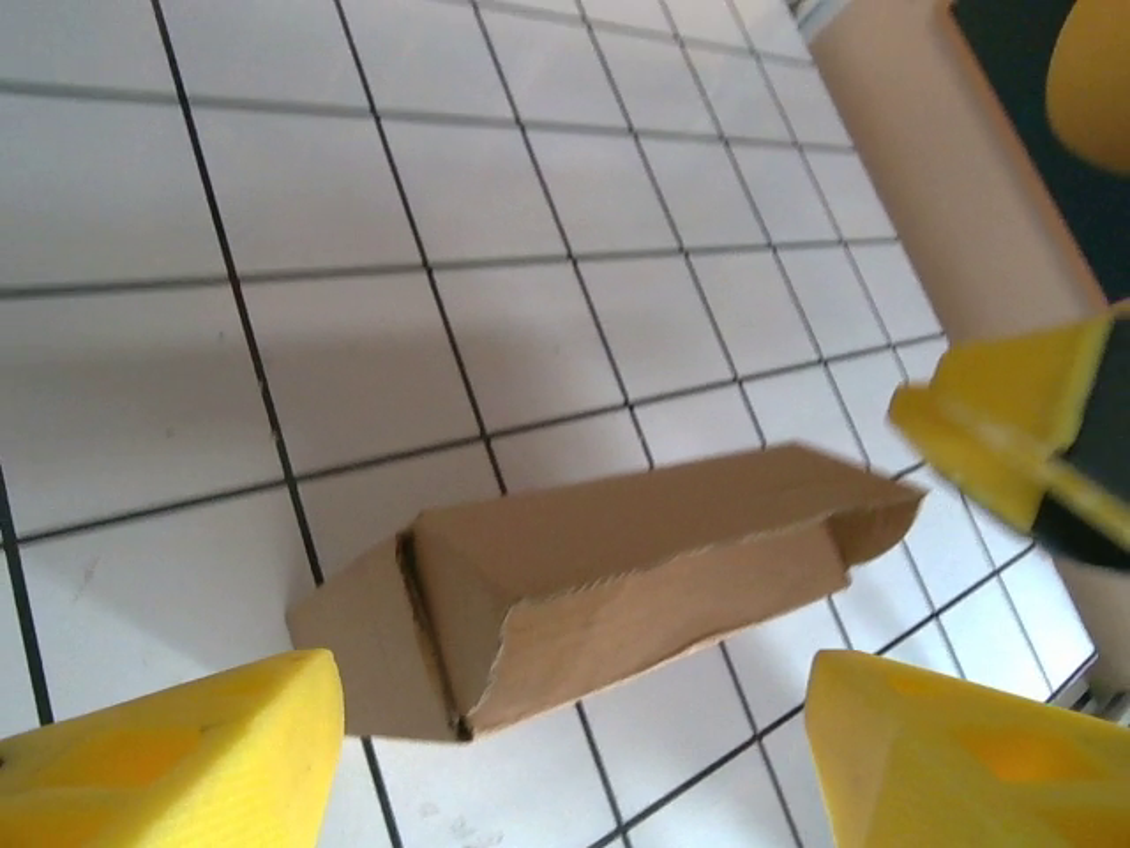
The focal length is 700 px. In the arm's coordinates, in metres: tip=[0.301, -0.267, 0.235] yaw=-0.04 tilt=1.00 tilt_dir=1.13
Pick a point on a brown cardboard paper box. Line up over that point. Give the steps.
Brown cardboard paper box: pixel (507, 608)
Going straight down, the gripper lands at: (266, 723)
Error right in the picture ~ 0.009 m
Error up in the picture ~ 0.017 m
Picture right, in the arm's axes = (cos(yaw), sin(yaw)) = (cos(-0.04), sin(-0.04)) = (0.999, -0.040)
Picture up, in the arm's axes = (-sin(yaw), cos(yaw)) = (0.040, 0.999)
Move = error right * picture right + error up * picture up = 0.009 * (0.999, -0.040) + 0.017 * (0.040, 0.999) = (0.010, 0.017) m
Target = tip + move = (0.301, -0.267) + (0.010, 0.017) = (0.311, -0.250) m
Distance to move = sqrt(0.010**2 + 0.017**2) = 0.01972 m
Lined up before moving (within 0.02 m)? 0.01972 < 0.02, so yes
